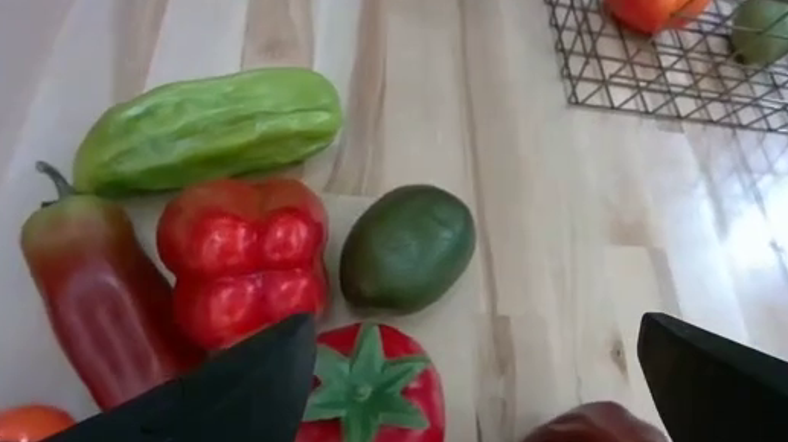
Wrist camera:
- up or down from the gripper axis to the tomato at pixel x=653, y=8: up
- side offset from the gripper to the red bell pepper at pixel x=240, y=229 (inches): left 3.1
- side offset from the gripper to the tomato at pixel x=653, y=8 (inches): right 5.6
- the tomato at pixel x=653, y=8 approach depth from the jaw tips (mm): 305
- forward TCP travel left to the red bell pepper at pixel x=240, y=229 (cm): 6.2
